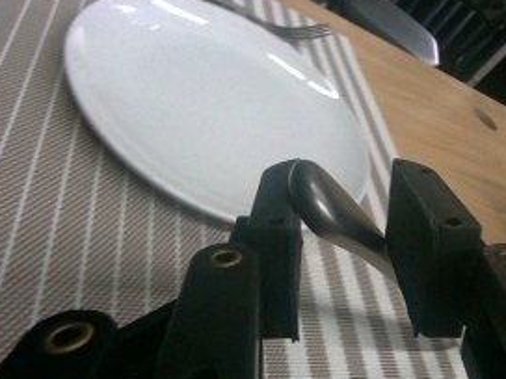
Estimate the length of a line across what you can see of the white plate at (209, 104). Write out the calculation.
Physical size ≈ 19.2 cm
Edges: (67, 37), (365, 185)
Apparent size = √((365 - 67)² + (185 - 37)²) = 333 px
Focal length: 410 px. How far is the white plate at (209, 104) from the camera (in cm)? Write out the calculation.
Depth = focal length · physical size / apparent size = 410 · 19.2 / 333 = 23.6 cm
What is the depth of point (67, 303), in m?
0.150
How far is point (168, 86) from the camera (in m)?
0.250
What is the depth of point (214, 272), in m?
0.066
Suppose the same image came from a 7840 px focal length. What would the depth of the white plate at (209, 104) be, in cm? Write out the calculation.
Depth = focal length · physical size / apparent size = 7840 · 19.2 / 333 = 452.0 cm
